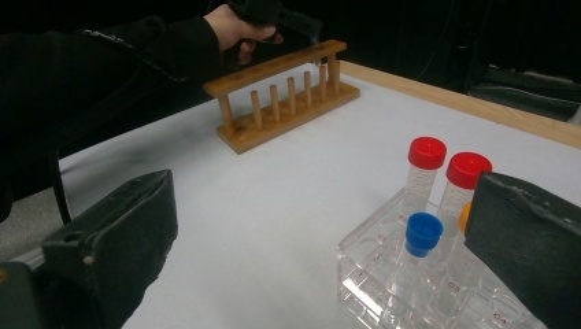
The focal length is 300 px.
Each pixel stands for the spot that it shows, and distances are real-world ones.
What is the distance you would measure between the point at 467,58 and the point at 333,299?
64.72 inches

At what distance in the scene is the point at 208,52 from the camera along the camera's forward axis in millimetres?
372

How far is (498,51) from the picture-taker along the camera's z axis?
181.8cm

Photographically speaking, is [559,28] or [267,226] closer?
[267,226]

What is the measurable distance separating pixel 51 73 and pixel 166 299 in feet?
0.76

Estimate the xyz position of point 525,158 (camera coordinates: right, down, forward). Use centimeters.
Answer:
(27.7, -0.7, 34.8)

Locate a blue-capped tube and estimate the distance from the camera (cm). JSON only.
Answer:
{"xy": [424, 233], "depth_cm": 14.4}

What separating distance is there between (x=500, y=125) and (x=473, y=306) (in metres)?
0.34

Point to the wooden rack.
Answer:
(288, 96)

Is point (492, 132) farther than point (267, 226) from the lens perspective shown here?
Yes

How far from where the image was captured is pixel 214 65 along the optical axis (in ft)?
1.27

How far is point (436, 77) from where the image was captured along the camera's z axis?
4.921 ft

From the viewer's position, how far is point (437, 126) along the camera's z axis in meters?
0.42

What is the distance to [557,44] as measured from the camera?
5.433 ft

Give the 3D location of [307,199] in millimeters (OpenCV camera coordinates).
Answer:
(20, 39, 332)

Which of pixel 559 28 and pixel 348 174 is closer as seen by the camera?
pixel 348 174

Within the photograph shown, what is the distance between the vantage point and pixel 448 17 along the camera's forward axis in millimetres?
1315

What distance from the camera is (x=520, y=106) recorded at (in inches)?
61.23
